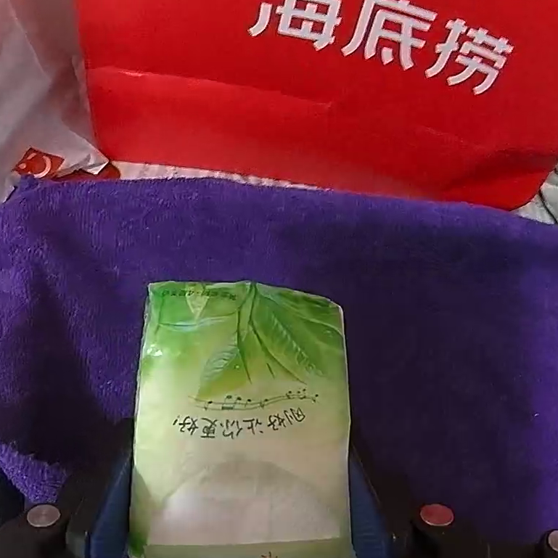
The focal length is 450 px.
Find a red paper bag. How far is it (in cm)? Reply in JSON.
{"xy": [405, 3], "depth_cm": 11.4}
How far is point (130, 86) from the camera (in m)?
0.161
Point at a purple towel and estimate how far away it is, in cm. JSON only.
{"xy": [501, 340], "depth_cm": 17.8}
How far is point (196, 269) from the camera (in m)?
0.157
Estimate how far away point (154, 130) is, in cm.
18.1
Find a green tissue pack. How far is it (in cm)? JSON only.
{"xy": [244, 409], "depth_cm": 10.2}
